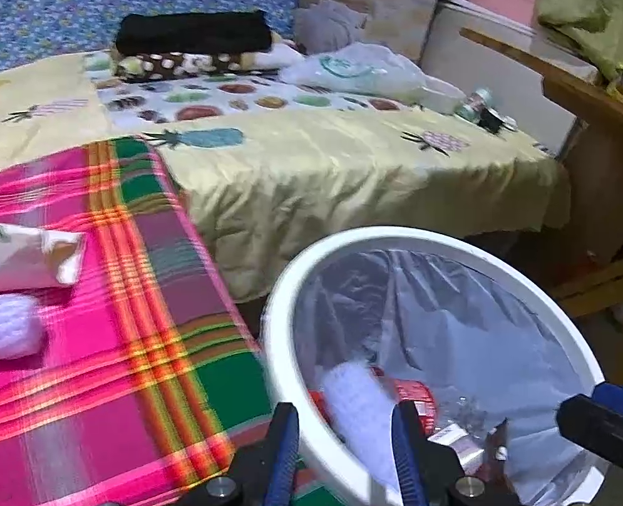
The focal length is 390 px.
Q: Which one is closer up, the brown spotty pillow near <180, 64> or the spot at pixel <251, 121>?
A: Should be the spot at pixel <251, 121>.
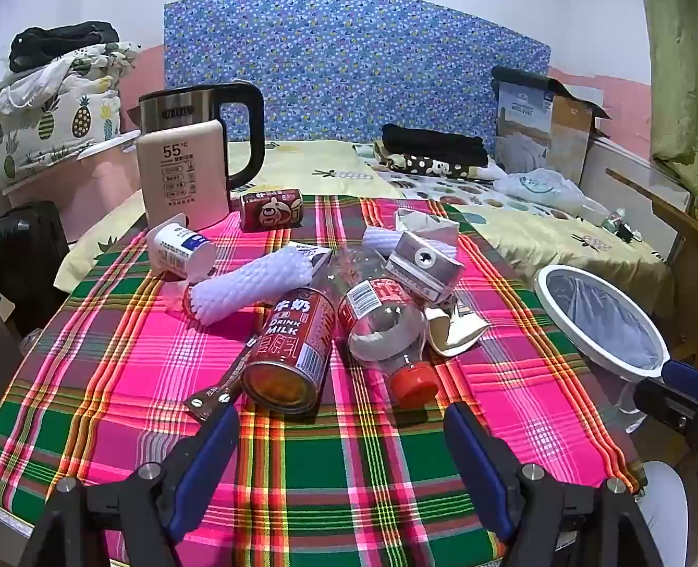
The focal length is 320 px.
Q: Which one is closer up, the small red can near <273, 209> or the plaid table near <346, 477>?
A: Should be the plaid table.
